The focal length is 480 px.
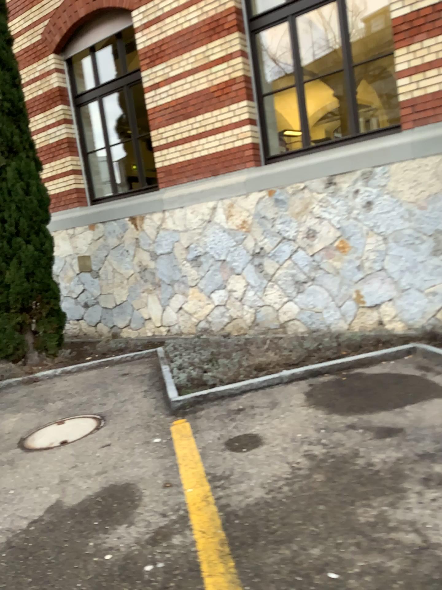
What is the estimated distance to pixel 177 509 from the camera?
2549mm

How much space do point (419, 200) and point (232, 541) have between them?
3.69m

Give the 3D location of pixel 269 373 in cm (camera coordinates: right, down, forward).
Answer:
(46, 79, 452)

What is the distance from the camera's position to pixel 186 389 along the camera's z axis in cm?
440

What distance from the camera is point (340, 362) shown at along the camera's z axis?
4.47 meters

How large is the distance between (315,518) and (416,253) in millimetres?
3268

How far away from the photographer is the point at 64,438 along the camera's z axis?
386 centimetres

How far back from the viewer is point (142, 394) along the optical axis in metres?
4.70

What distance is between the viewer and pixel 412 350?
14.8 ft

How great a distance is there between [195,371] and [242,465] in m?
1.70

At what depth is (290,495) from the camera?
2492mm

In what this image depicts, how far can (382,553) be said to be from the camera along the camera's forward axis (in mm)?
1969

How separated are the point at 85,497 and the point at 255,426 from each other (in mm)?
1228

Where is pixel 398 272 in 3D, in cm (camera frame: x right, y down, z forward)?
(184, -17, 499)

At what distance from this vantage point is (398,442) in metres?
2.83

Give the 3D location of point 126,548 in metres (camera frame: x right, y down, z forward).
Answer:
(-0.44, 1.23, 2.29)

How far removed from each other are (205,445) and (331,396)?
1092 mm

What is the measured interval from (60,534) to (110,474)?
0.60m
